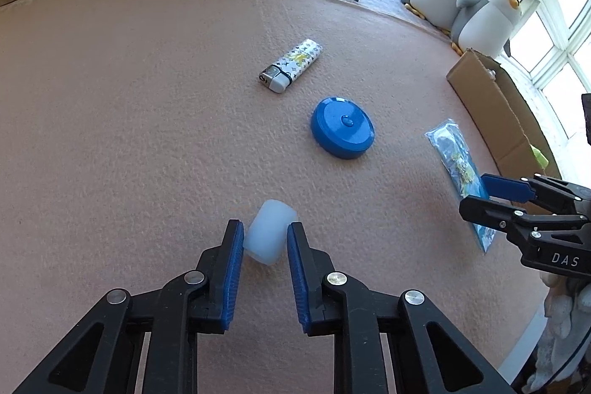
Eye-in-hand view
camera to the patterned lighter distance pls about 21 centimetres
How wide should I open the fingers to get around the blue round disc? about 5 centimetres
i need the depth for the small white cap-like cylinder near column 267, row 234 about 12 centimetres
